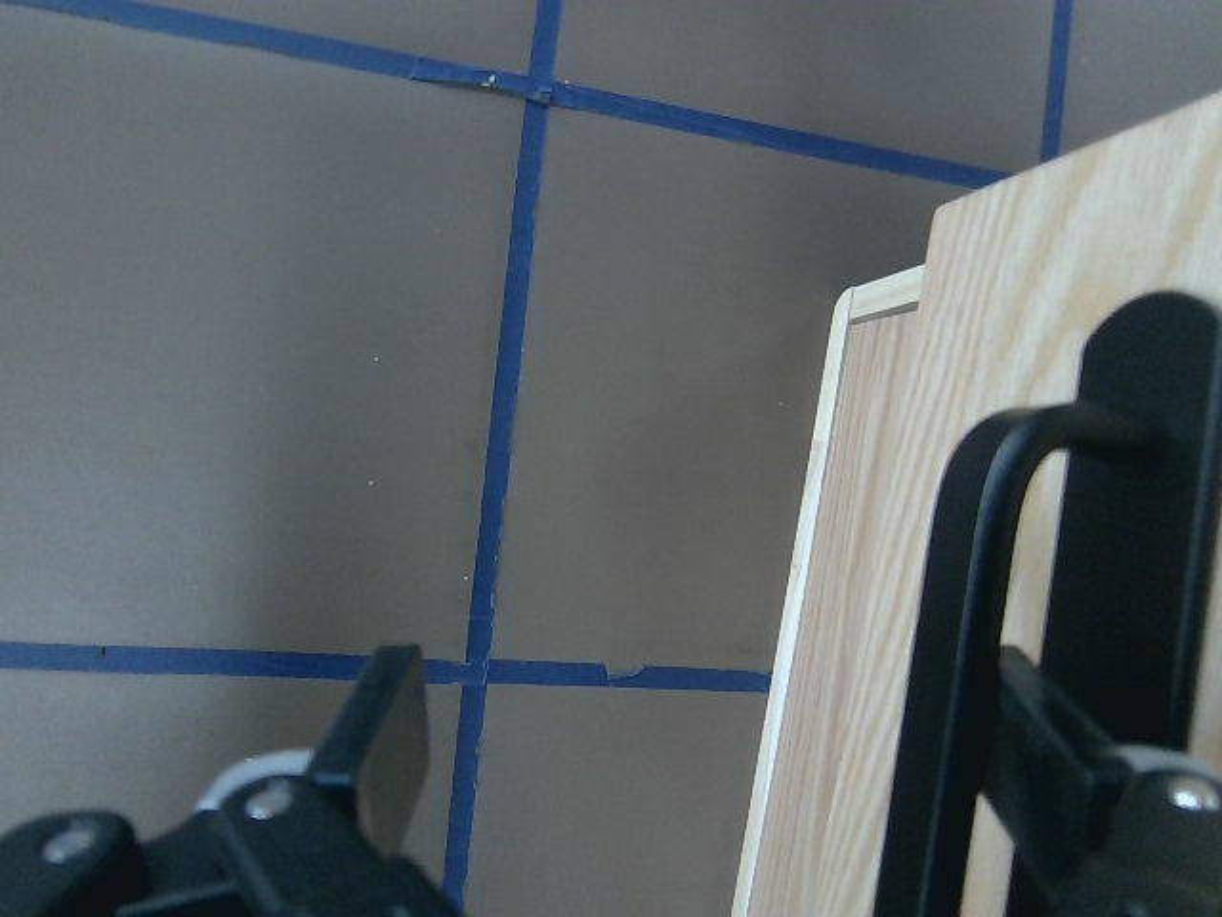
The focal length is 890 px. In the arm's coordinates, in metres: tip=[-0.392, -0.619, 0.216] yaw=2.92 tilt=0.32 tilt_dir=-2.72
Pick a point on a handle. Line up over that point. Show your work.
Handle: at (948, 671)
Going straight down, the gripper lands at: (532, 545)
Offset right in the image ≈ 0.029 m
Offset up in the image ≈ 0.007 m, after correcting for the viewing angle (in raw pixels, the point is below the landing spot)
Image right, in the arm's axes = (cos(yaw), sin(yaw)) = (cos(2.92), sin(2.92)) = (-0.976, 0.220)
Image up, in the arm's axes = (-sin(yaw), cos(yaw)) = (-0.220, -0.976)
Move = offset right × image right + offset up × image up = 0.029 × (-0.976, 0.220) + 0.007 × (-0.220, -0.976) = (-0.030, 0.000) m
Target = tip + move = (-0.392, -0.619) + (-0.030, 0.000) = (-0.422, -0.619) m
Distance to move = √((-0.030)² + 0.000²) = 0.030 m
Lined up already (within 0.02 m)? 0.030 ≥ 0.02, so no
